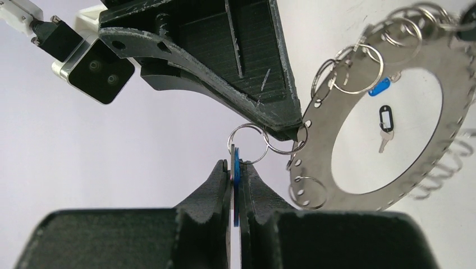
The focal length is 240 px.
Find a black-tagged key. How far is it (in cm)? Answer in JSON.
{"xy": [385, 110], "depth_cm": 43.1}
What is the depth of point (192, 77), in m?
0.16
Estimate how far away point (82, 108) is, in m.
0.54
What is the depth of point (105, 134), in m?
0.54
